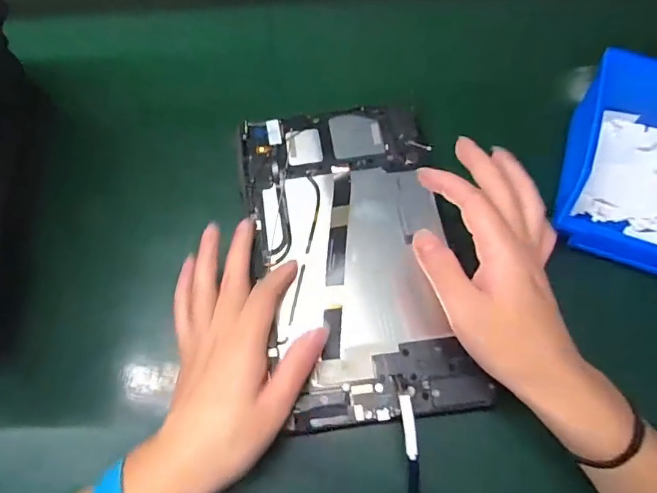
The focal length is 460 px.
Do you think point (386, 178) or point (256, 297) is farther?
point (386, 178)

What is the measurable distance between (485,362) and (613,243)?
0.575 feet

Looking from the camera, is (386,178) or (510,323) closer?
(510,323)

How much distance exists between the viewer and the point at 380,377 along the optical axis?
0.32m

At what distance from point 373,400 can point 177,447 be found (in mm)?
124

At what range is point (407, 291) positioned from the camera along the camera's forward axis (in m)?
0.34

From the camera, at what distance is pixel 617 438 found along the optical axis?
263 mm

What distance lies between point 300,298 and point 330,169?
0.349 feet

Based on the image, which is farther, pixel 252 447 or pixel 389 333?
pixel 389 333

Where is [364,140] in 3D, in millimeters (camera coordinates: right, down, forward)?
(29, -87, 379)

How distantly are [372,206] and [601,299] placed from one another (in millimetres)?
290

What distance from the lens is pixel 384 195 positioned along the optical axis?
36.5 cm

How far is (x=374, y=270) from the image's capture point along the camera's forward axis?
13.52 inches

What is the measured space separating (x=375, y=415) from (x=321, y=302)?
79 millimetres

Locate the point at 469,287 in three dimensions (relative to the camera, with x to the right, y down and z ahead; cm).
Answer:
(8.0, 2.2, 27.8)

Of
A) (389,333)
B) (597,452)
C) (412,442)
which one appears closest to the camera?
(597,452)

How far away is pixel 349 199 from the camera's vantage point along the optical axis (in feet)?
1.19

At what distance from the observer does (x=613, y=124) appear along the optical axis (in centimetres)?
41.3

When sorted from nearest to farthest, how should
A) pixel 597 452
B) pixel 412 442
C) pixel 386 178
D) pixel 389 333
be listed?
pixel 597 452 < pixel 412 442 < pixel 389 333 < pixel 386 178

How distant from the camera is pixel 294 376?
28.4 cm

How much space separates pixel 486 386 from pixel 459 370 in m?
0.02

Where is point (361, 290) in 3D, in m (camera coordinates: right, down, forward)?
(0.023, 0.030, 0.339)

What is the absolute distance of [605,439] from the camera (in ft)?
0.86
